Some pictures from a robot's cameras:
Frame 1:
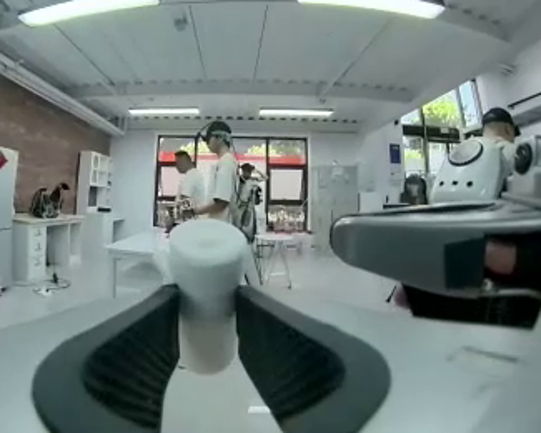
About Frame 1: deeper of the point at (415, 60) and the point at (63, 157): point at (63, 157)
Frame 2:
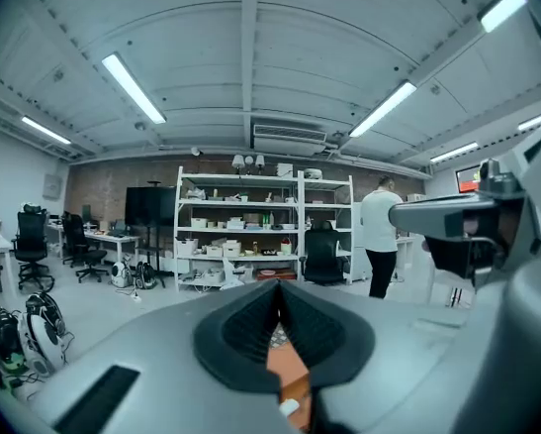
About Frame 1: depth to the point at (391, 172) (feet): 18.1
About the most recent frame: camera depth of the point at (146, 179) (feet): 9.3
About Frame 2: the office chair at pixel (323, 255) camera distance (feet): 7.2
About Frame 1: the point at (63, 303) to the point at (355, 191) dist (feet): 17.1
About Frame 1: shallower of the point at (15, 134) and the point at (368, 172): point at (15, 134)
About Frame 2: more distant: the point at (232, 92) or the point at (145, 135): point at (145, 135)
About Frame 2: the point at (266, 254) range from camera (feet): 8.0
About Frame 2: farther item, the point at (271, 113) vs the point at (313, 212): point at (313, 212)
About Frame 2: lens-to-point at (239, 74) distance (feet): 4.5
